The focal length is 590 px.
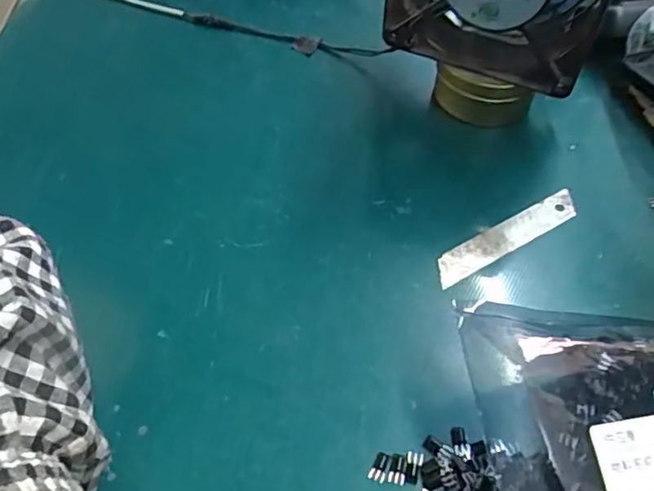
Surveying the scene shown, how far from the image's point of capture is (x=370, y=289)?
30.3 cm

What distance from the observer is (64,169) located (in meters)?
0.360

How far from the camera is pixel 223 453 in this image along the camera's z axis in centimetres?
25.1

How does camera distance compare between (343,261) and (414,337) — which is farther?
(343,261)

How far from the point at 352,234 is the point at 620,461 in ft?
0.563

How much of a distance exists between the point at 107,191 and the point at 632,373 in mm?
291

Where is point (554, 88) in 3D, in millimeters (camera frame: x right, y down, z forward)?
(130, -89, 334)

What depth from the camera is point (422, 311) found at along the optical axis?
11.55 inches

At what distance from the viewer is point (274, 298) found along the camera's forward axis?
30.1 cm

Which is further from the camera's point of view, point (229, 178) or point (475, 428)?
point (229, 178)

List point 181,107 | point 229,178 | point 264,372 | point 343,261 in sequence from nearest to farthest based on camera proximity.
point 264,372
point 343,261
point 229,178
point 181,107

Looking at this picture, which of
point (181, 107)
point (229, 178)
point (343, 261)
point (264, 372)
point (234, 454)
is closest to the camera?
point (234, 454)

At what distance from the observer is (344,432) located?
257 mm

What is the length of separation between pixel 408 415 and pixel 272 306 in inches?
3.40

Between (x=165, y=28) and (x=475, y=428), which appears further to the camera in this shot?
(x=165, y=28)

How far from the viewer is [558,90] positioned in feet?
1.099

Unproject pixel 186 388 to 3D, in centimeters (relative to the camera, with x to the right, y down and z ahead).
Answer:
(-6.5, 6.6, 27.1)

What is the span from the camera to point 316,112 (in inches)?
15.38

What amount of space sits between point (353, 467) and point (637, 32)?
0.322m

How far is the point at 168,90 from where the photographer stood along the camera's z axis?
1.379ft

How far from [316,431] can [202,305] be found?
0.087 metres

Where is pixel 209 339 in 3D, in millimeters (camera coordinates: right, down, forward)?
(-57, 46, 287)

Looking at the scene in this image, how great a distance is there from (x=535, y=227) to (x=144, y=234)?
215 mm
